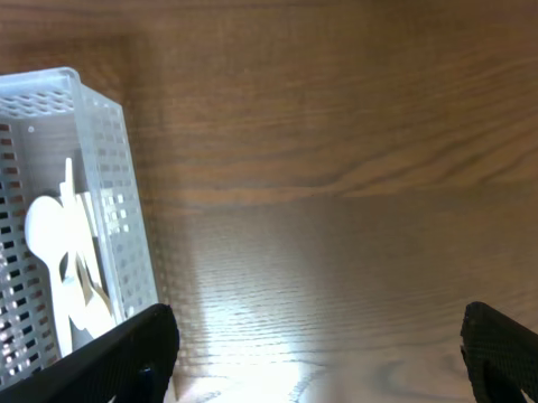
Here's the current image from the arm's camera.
what sideways move puts the gripper in line with the container near <36, 119>? Use centimetres. Answer: 27.0cm to the left, roughly.
How far should the hand move laterally to line up with the spoon near <45, 222>? Use centimetres. Answer: 26.0cm to the left or so.
From the fingertips, how far forward (along the gripper axis) is the container near <36, 119>? Use centimetres. Answer: 27.7cm.
